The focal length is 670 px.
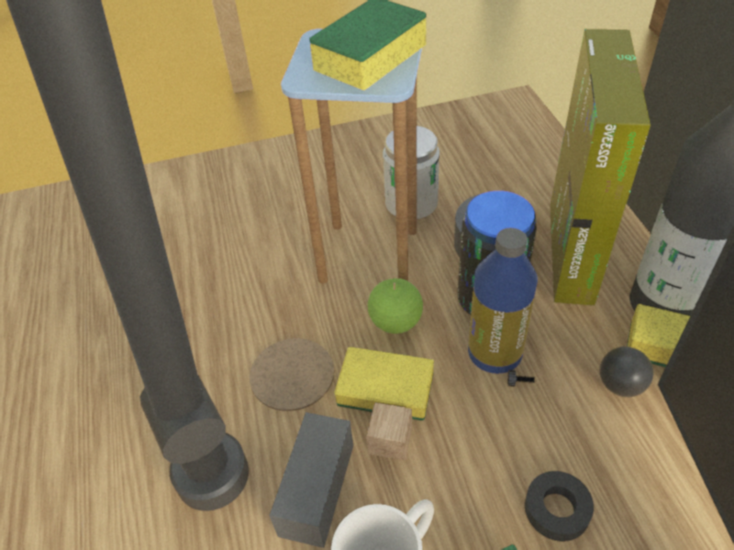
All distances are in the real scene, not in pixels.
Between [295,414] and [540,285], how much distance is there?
1.179ft

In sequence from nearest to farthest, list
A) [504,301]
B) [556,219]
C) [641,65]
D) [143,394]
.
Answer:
[143,394] < [504,301] < [556,219] < [641,65]

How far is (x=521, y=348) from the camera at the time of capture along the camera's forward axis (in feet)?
2.540

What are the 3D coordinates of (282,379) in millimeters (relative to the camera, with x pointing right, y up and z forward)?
(-101, -124, 800)

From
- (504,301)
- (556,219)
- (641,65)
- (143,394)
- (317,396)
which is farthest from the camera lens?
(641,65)

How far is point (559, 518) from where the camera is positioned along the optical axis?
0.655m

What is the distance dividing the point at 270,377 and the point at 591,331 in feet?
1.297

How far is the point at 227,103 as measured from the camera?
251.5 centimetres

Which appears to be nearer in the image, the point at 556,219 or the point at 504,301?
the point at 504,301

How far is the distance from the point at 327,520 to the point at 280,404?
0.160m

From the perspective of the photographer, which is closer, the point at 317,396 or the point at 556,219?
the point at 317,396

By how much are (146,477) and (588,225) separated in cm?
56.0

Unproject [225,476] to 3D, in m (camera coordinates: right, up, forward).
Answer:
(-0.145, -0.206, 0.687)

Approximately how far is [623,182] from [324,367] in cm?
39.5

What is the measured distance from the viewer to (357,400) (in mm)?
753

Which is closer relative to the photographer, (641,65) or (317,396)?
(317,396)

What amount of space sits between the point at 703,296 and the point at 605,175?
0.583ft

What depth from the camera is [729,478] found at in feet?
1.871

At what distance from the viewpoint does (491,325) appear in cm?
73.1

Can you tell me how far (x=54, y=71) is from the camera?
14.05 inches

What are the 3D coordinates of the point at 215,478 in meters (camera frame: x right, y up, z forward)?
(-0.155, -0.208, 0.686)

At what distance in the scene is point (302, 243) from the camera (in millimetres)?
958

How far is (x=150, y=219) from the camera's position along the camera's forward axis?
45.0 centimetres
